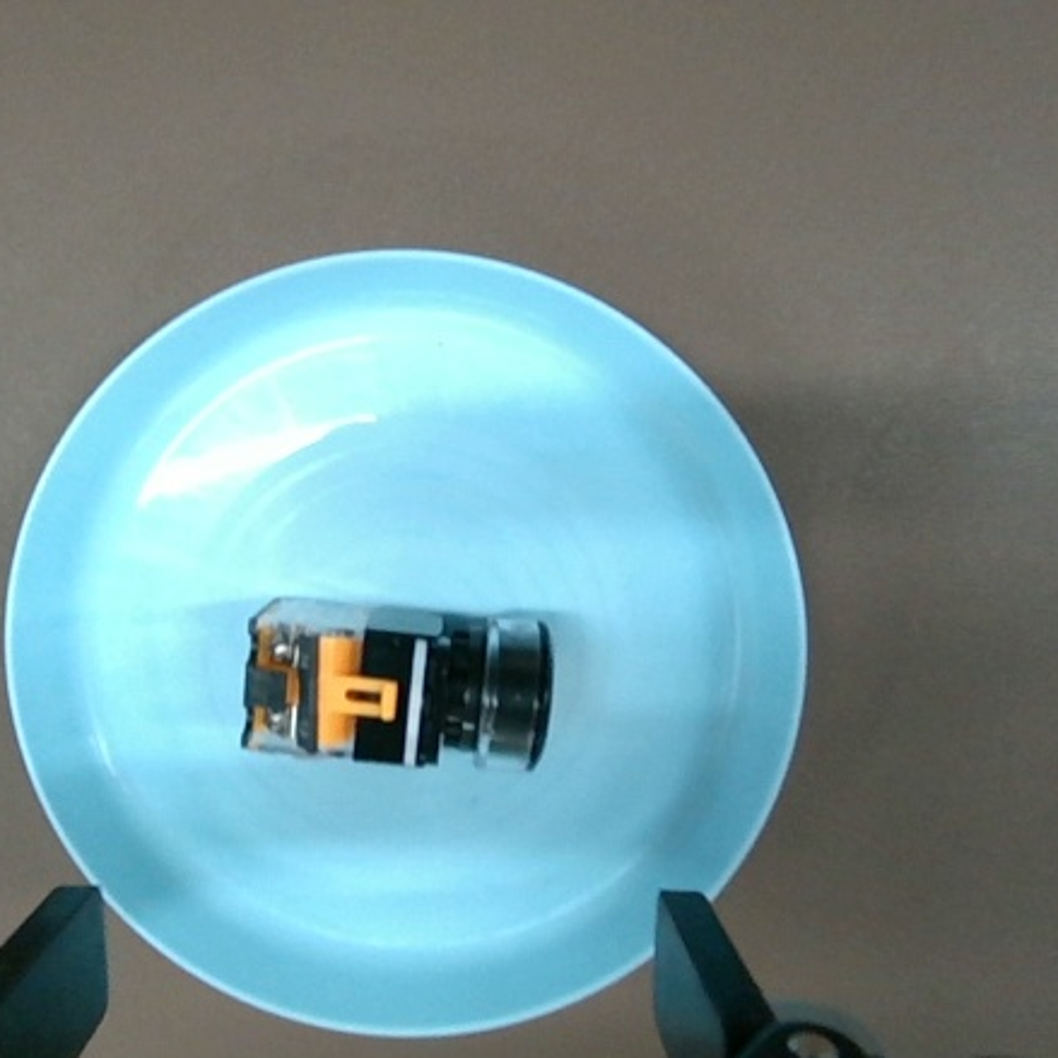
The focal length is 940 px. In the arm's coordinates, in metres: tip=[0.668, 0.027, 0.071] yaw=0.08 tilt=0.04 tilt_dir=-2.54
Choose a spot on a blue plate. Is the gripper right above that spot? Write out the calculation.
Blue plate: at (444, 432)
Spot straight below the gripper: (407, 806)
Offset right in the picture ≈ 0.011 m
Offset up in the picture ≈ 0.092 m
Picture right, in the arm's axes = (cos(yaw), sin(yaw)) = (cos(0.08), sin(0.08)) = (0.997, 0.080)
Picture up, in the arm's axes = (-sin(yaw), cos(yaw)) = (-0.080, 0.997)
Move = offset right · picture right + offset up · picture up = 0.011 · (0.997, 0.080) + 0.092 · (-0.080, 0.997) = (0.004, 0.093) m
New position = tip + move = (0.668, 0.027) + (0.004, 0.093) = (0.672, 0.120) m
Length of the move = √(0.004² + 0.093²) = 0.093 m
Lined up (within 0.02 m)? 0.093 ≥ 0.02, so no
